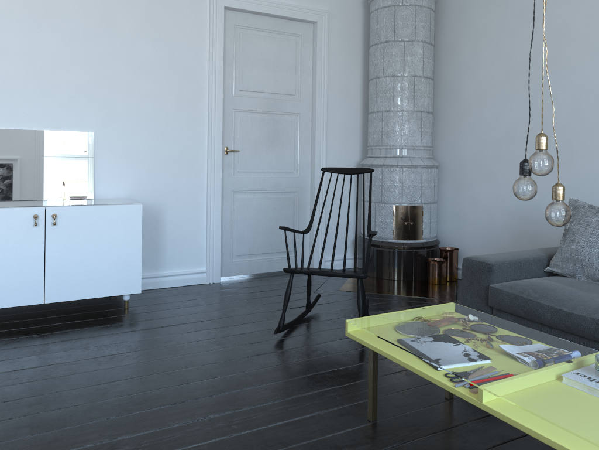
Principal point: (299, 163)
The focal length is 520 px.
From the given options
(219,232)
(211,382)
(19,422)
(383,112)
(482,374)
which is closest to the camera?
(19,422)

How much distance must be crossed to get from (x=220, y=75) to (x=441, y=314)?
7.54 meters

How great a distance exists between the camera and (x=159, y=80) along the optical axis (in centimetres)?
415

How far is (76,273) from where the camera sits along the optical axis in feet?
11.0

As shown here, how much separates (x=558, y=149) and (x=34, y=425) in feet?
12.0

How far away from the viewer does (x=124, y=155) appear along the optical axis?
4.03 m

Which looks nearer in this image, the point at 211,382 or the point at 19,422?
the point at 19,422

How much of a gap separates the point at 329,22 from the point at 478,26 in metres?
1.35

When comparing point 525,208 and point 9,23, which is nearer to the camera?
point 9,23

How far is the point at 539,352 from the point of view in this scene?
376 inches

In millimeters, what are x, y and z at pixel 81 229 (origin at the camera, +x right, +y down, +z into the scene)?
(-1423, 433, 3364)

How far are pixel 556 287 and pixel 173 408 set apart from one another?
2032 millimetres

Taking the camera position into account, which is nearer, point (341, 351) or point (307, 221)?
point (341, 351)

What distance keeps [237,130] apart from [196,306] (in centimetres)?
159

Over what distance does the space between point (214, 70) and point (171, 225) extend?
134 cm

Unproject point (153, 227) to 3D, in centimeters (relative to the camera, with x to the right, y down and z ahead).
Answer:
(-117, 51, 414)

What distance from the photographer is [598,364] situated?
161 centimetres

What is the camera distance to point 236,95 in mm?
4533

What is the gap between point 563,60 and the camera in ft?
12.5

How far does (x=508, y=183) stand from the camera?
4.23 meters

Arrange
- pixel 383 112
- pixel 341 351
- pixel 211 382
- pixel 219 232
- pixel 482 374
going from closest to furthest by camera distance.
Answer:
pixel 211 382 < pixel 341 351 < pixel 219 232 < pixel 383 112 < pixel 482 374

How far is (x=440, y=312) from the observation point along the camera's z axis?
9994 millimetres

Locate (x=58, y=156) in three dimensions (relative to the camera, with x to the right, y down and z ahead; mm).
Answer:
(-1766, -49, 3779)
